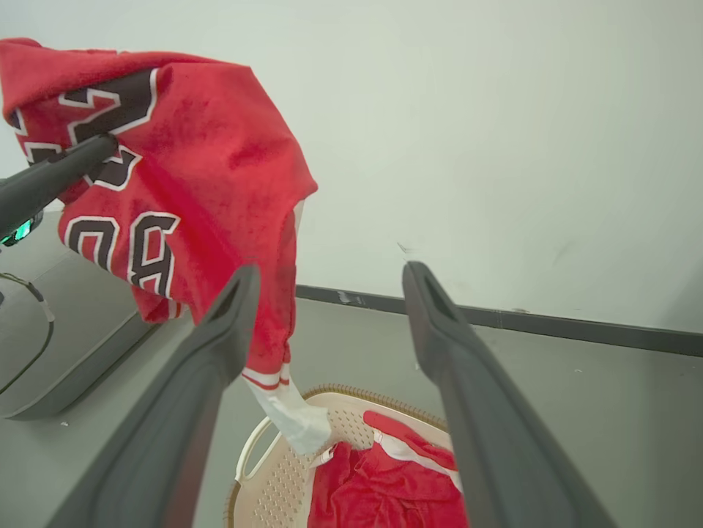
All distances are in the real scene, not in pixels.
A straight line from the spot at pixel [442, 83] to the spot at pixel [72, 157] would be 441 mm long.
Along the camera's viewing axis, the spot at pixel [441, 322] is 89 mm out.
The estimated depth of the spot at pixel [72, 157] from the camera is 162 mm.
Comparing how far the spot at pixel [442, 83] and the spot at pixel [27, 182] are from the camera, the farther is the spot at pixel [442, 83].
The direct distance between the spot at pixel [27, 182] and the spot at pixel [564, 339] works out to 732 mm.
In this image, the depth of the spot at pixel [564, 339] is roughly 650 mm.
